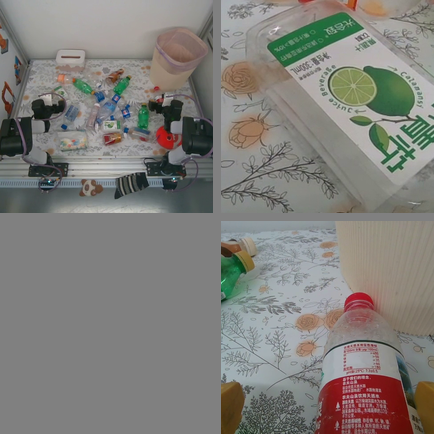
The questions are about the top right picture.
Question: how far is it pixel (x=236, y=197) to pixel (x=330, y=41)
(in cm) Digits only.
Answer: 9

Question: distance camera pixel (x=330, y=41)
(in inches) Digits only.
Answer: 7

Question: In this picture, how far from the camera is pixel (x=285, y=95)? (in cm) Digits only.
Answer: 16

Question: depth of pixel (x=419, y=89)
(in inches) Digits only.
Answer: 6

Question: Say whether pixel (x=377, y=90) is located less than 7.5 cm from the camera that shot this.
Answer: no

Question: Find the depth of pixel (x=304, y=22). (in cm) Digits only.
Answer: 18

